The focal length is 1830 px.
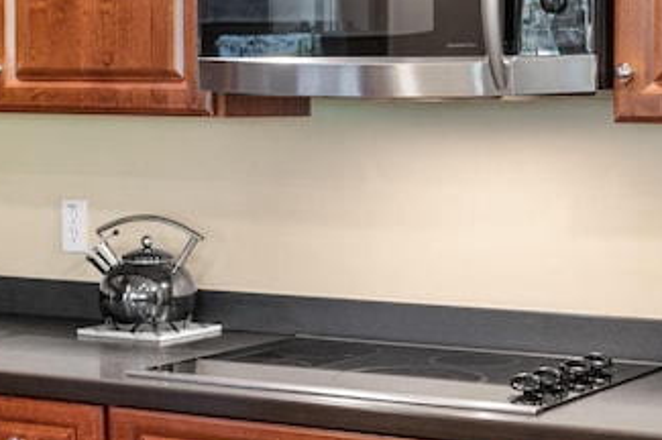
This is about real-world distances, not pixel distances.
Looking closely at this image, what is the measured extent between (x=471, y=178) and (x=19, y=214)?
110 centimetres

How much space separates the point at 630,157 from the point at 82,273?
128cm

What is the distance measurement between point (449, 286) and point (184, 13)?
2.32 feet

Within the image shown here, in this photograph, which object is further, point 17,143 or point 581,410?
point 17,143

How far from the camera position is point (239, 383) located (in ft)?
9.91

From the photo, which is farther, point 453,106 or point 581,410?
point 453,106

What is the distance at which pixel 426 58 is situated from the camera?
10.0 ft

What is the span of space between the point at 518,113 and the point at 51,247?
45.0 inches

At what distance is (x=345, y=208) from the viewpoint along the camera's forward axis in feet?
11.7

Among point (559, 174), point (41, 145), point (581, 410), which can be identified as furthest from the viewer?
point (41, 145)

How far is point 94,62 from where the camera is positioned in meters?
3.47

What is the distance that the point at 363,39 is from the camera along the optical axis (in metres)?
3.13

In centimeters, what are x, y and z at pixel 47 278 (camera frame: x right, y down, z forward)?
(-60, 12, 396)

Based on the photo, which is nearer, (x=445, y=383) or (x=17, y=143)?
(x=445, y=383)

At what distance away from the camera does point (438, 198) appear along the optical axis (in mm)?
3463

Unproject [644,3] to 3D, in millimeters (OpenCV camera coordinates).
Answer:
(498, -345, 2876)

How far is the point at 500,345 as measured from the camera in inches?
133

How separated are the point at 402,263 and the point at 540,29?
72cm

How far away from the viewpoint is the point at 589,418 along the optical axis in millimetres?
2711

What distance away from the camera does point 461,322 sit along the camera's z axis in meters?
3.43

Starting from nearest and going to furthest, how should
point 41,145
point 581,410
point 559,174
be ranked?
point 581,410, point 559,174, point 41,145

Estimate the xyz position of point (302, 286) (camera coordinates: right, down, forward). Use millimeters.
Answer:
(-56, 131, 3635)

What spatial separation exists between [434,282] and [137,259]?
0.59 meters
